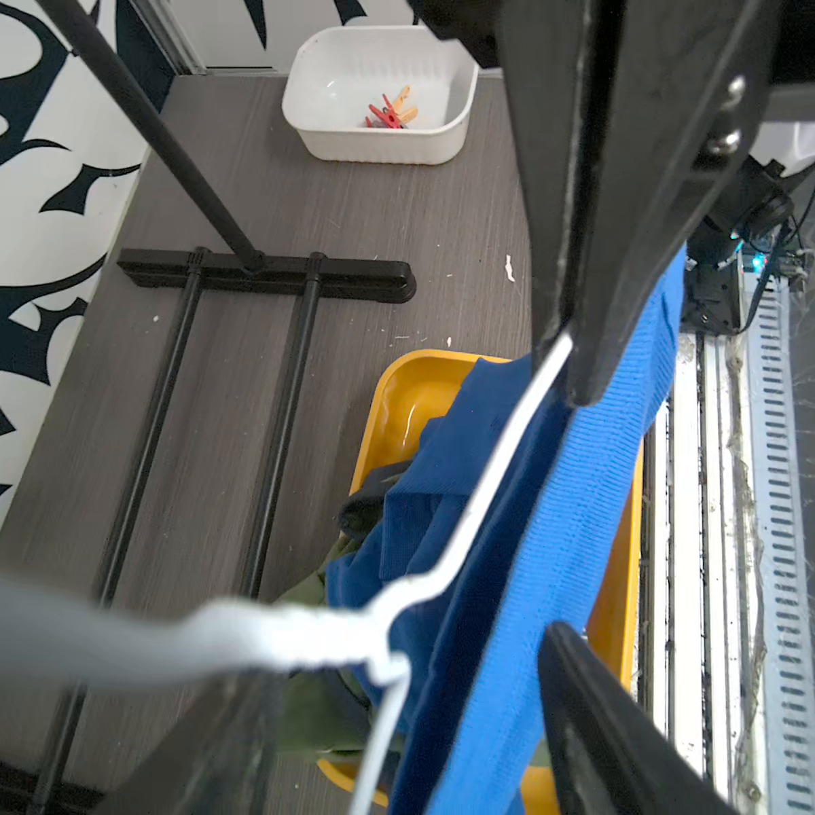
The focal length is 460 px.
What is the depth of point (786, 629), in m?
0.398
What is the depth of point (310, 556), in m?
0.476
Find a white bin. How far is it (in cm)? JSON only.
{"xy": [375, 144], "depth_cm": 57.7}
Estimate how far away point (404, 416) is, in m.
0.489
